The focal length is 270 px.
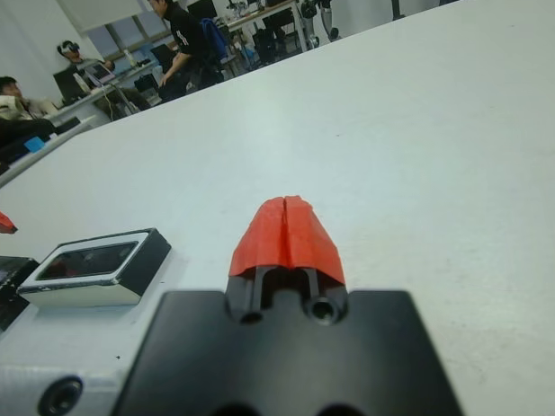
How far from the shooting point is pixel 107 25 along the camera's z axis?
320.8 cm

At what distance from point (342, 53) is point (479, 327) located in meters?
0.469

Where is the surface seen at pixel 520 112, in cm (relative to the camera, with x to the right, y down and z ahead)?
(16.4, -6.4, 18.0)

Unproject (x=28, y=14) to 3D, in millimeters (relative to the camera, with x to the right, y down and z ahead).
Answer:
(-2304, -1790, 2523)

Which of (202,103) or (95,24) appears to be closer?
(202,103)

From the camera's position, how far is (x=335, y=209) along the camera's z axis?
168mm

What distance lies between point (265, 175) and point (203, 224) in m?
0.068

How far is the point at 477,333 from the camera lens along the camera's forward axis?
8.8 cm

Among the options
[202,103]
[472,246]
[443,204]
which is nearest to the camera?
[472,246]

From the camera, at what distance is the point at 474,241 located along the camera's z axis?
11.7cm

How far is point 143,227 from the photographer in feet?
0.797

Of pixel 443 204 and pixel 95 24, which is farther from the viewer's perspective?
pixel 95 24

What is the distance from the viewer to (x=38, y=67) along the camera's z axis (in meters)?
2.558

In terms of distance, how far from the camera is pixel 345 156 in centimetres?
21.5

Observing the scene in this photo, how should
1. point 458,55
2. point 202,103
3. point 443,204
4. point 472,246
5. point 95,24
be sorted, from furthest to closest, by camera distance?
point 95,24
point 202,103
point 458,55
point 443,204
point 472,246

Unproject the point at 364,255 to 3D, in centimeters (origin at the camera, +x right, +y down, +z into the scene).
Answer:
(4.4, 2.4, 13.2)

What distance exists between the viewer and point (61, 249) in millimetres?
215

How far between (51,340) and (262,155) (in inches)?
8.53

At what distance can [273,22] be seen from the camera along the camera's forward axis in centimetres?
314.7

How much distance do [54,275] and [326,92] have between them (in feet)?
1.075

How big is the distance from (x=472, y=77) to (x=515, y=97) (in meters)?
0.058

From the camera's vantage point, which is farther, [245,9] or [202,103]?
[245,9]

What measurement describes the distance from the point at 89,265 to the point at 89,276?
0.55 inches
